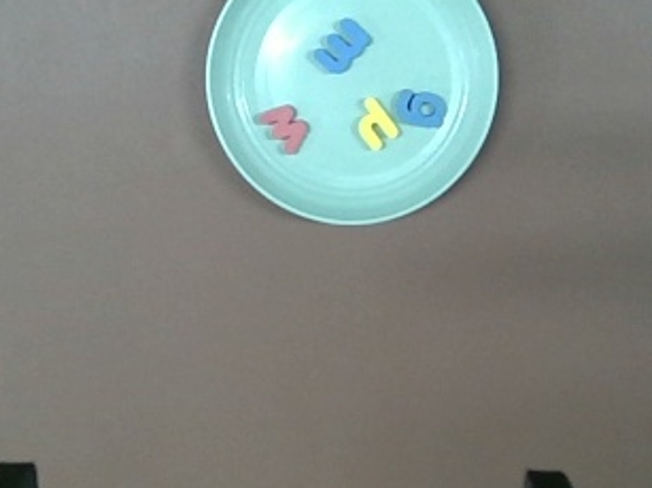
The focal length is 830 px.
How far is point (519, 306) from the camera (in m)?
0.615
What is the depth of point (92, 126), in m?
0.596
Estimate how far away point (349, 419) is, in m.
0.632
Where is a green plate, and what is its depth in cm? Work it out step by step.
Position in the image: (264, 172)
Edges: (204, 77), (498, 77)
Span in pixels = 498 - 204 = 294 px
True span: about 20.0 cm
Depth = focal length * true span / span in pixels = 830 * 20.0 / 294 = 56.5 cm
